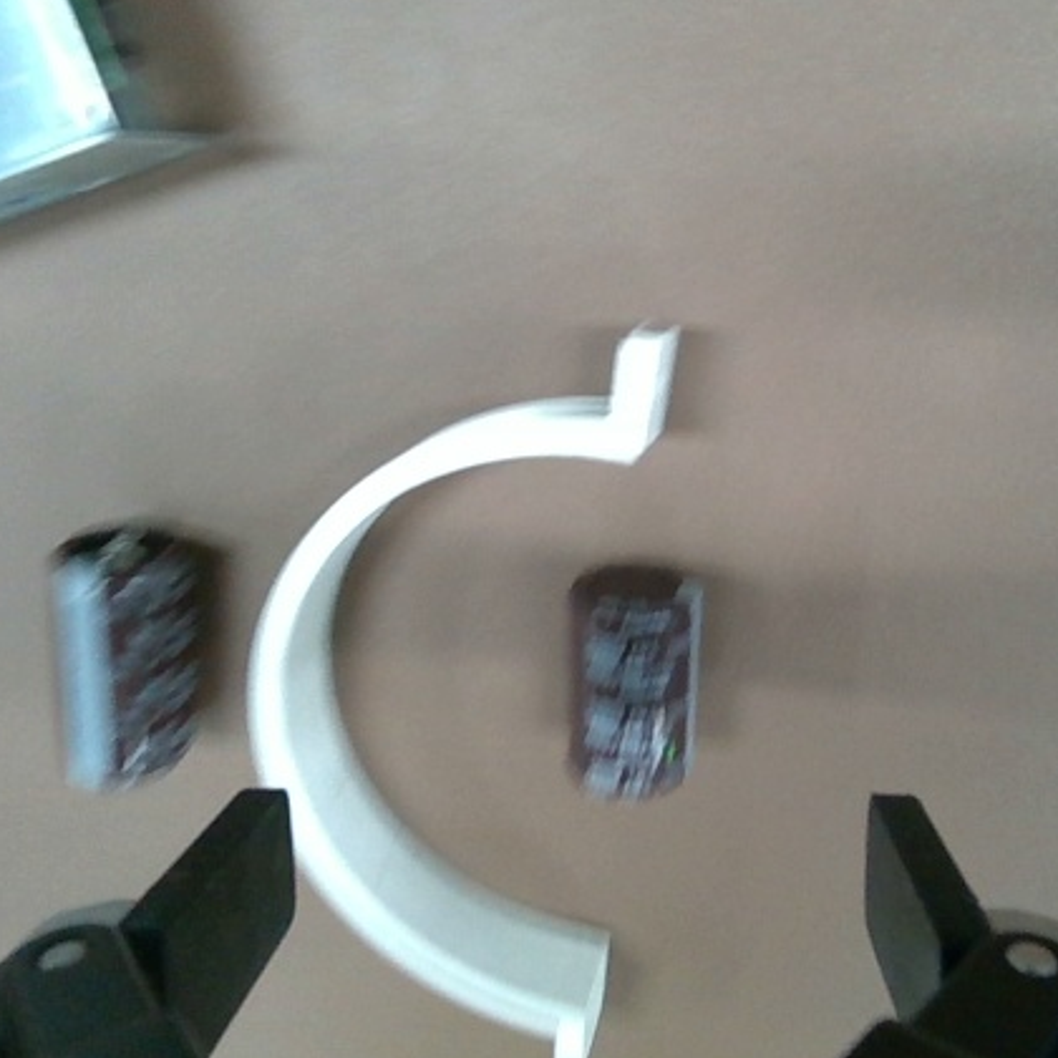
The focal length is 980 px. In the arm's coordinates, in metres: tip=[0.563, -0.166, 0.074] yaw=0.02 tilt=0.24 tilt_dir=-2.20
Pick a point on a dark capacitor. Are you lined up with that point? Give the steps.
Dark capacitor: pixel (638, 681)
Spot straight below the gripper: (633, 676)
Gap right in the picture ≈ 0.001 m
Gap up in the picture ≈ -0.002 m
Picture right, in the arm's axes = (cos(yaw), sin(yaw)) = (cos(0.02), sin(0.02)) = (1.000, 0.020)
Picture up, in the arm's axes = (-sin(yaw), cos(yaw)) = (-0.020, 1.000)
Move = gap right * picture right + gap up * picture up = 0.001 * (1.000, 0.020) + (-0.002) * (-0.020, 1.000) = (0.001, -0.002) m
Target = tip + move = (0.563, -0.166) + (0.001, -0.002) = (0.564, -0.168) m
Distance to move = sqrt(0.001^2 + (-0.002)^2) = 0.002 m
Lined up (within 0.02 m)? 0.002 < 0.02, so yes
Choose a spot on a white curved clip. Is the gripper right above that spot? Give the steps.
White curved clip: pixel (301, 701)
Spot straight below the gripper: (633, 676)
Gap right in the picture ≈ -0.087 m
Gap up in the picture ≈ -0.016 m
Picture right, in the arm's axes = (cos(yaw), sin(yaw)) = (cos(0.02), sin(0.02)) = (1.000, 0.020)
Picture up, in the arm's axes = (-sin(yaw), cos(yaw)) = (-0.020, 1.000)
Move = gap right * picture right + gap up * picture up = -0.087 * (1.000, 0.020) + (-0.016) * (-0.020, 1.000) = (-0.087, -0.018) m
Target = tip + move = (0.563, -0.166) + (-0.087, -0.018) = (0.476, -0.184) m
Distance to move = sqrt((-0.087)^2 + (-0.018)^2) = 0.089 m
Lined up (within 0.02 m)? 0.089 >= 0.02, so no
